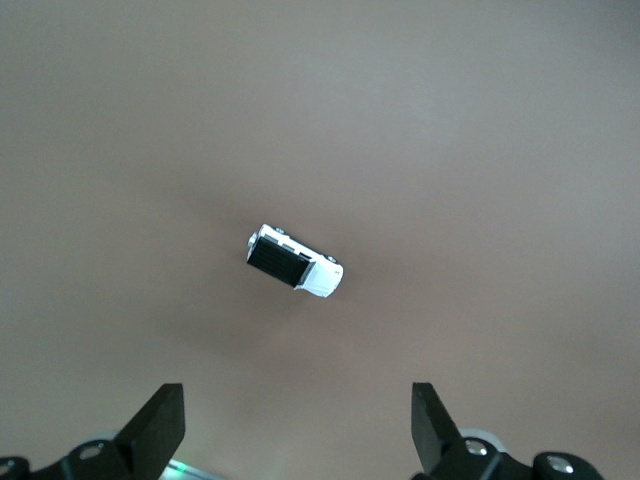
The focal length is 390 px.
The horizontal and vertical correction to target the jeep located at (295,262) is 25 millimetres to the left and 11 millimetres up.
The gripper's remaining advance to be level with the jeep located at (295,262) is 327 millimetres.
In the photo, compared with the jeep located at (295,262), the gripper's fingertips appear lower.
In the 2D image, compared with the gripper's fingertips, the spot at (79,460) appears lower.
